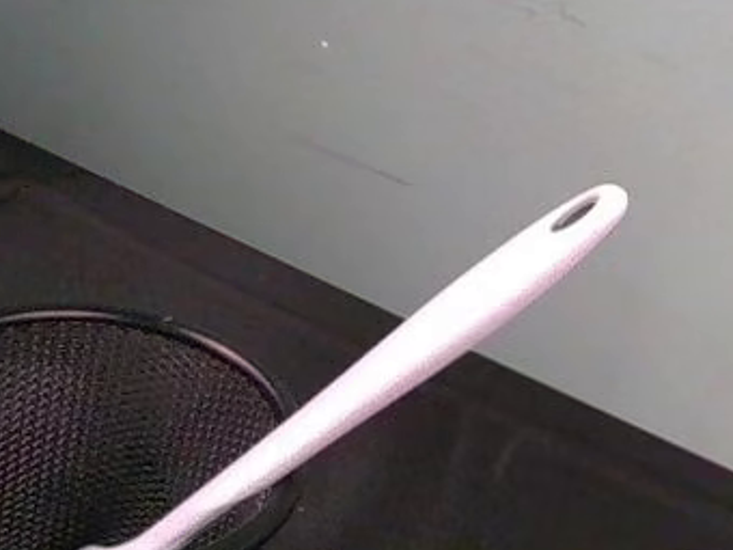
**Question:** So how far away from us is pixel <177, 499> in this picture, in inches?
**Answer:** Approximately 9 inches.

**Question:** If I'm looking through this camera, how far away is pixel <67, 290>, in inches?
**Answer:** That's 16 inches.

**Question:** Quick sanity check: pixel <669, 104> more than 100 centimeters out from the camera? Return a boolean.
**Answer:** false

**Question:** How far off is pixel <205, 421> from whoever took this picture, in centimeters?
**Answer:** Estimated at 23 centimeters.

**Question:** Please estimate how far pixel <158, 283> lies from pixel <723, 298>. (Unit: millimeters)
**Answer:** Around 481 millimeters.

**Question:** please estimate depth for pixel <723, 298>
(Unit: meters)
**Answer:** Somewhere near 0.69 meters.

